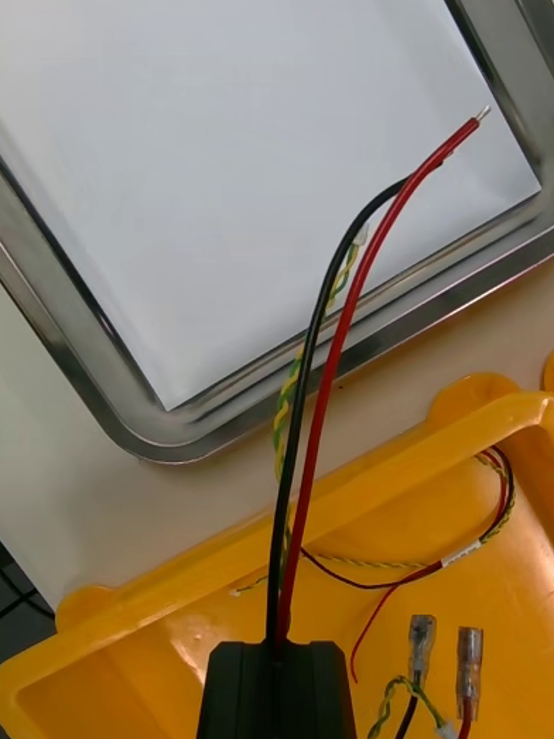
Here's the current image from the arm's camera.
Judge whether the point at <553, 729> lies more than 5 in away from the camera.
Yep.

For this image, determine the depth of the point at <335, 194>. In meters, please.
I'd say 0.266 m.

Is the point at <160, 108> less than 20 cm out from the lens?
Nope.

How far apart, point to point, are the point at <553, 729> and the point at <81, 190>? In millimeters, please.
That's roughly 402 mm.

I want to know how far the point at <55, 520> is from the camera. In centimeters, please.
31.7 cm, roughly.

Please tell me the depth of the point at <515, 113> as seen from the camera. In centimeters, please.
The camera is 25.4 cm from the point at <515, 113>.

